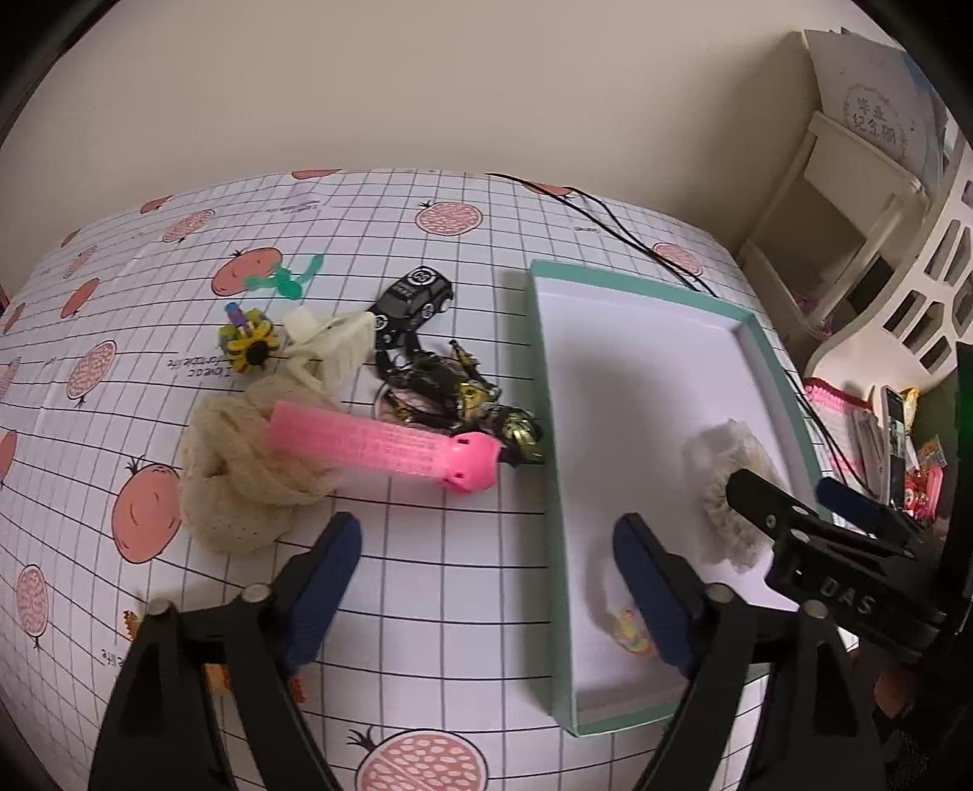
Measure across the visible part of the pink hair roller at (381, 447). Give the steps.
Physical span: about 2.2 cm
Edges: (378, 471), (386, 422)
Span in pixels = sqrt((386 - 378)^2 + (471 - 422)^2) = 50 px
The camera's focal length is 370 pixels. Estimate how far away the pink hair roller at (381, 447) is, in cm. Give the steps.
Distance from the camera = focal length * physical span / span in pixels = 370 * 2.2 / 50 = 16.3 cm
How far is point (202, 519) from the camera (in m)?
0.140
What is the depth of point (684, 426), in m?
0.235
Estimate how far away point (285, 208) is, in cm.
31.7
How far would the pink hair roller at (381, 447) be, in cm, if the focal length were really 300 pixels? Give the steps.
Distance from the camera = focal length * physical span / span in pixels = 300 * 2.2 / 50 = 13.2 cm
